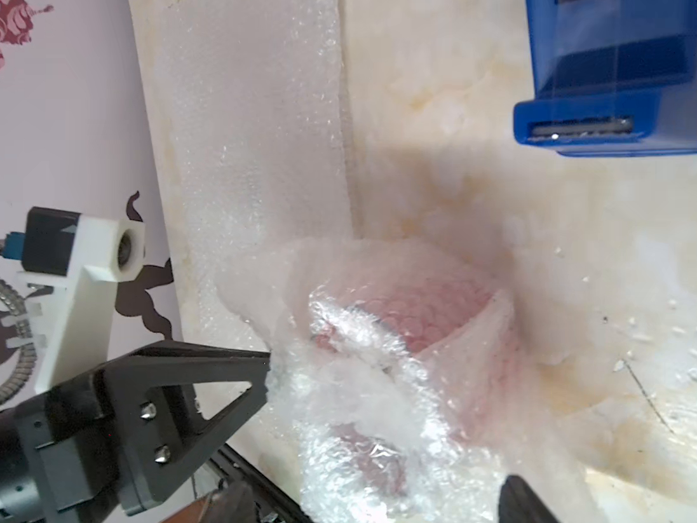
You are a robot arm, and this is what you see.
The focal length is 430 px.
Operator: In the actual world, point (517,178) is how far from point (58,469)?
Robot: 9.7 inches
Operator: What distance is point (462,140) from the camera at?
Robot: 9.4 inches
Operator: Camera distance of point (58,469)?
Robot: 7.5 inches
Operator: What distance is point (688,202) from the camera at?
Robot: 6.5 inches
